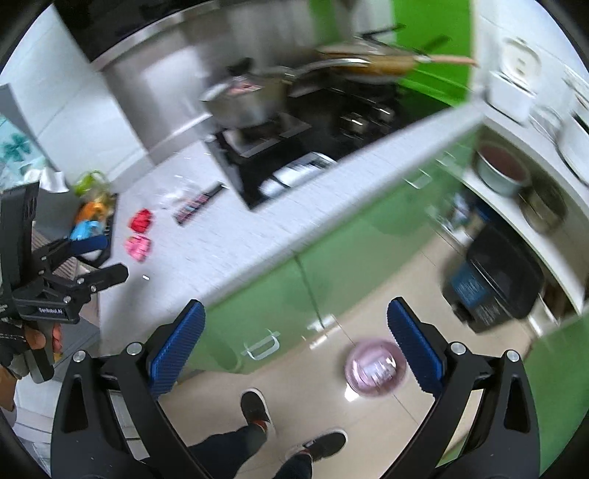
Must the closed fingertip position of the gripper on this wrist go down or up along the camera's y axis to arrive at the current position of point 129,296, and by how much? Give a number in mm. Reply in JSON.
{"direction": "down", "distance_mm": 76}

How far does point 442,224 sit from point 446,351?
4.044 feet

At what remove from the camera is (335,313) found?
88.9 cm

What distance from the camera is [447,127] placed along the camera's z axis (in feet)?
1.492

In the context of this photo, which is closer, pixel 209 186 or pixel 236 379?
pixel 209 186

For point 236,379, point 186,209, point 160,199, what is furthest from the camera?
point 236,379

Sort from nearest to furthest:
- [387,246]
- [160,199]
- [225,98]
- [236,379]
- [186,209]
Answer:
[225,98]
[186,209]
[160,199]
[387,246]
[236,379]

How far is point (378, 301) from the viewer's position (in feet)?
3.319

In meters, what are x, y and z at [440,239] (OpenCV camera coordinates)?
(0.844, 0.003, 1.117)

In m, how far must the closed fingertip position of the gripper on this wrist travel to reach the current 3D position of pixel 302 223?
0.240

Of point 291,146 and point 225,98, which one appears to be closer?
point 225,98

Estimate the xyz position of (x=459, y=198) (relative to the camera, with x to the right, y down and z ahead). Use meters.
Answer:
(0.823, -0.202, 0.896)

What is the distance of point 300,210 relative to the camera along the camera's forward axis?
0.377 metres

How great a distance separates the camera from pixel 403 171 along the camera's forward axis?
1.312 feet

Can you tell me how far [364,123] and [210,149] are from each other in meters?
0.419

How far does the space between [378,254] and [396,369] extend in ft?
1.584

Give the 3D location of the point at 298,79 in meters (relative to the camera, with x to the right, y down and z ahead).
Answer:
(0.016, -0.569, 0.670)

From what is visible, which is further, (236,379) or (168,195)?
(236,379)

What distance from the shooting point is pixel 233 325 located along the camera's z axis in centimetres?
45.0

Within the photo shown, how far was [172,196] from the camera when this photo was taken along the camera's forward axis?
490 mm

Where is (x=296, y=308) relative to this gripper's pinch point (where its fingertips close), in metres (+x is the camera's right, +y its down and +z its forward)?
(0.004, 0.150, 0.454)

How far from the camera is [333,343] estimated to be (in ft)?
3.100

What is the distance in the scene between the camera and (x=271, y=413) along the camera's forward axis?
796 mm

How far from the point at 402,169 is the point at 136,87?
0.733 meters

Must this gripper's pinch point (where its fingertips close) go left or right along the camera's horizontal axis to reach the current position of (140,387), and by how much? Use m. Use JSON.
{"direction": "left", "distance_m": 0.048}

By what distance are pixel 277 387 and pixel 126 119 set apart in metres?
1.184

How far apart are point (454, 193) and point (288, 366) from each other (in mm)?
1077
